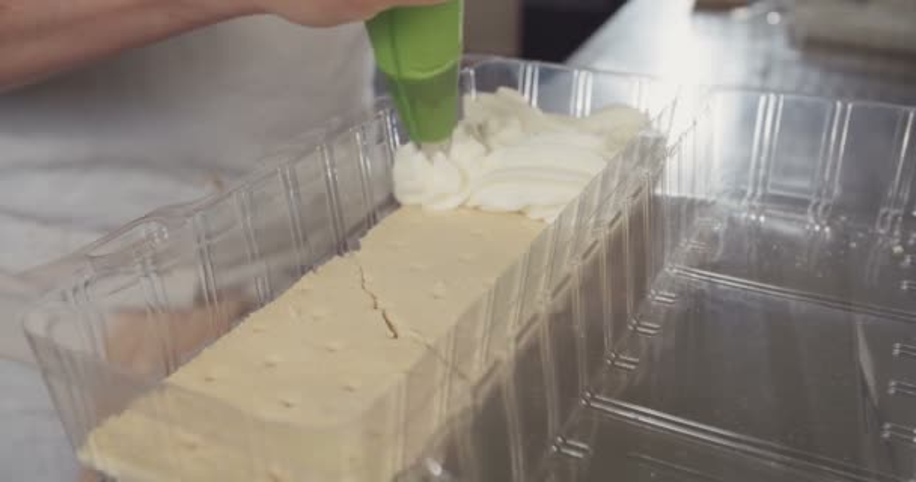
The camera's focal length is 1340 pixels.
The piped cream swirl at [514, 158] has a depth from the camera of 62.5 cm.
Of the point at [327, 389] and the point at [44, 97], the one farther from the camera is the point at [44, 97].
Looking through the camera, the point at [336, 223] is about 64.7 cm away.
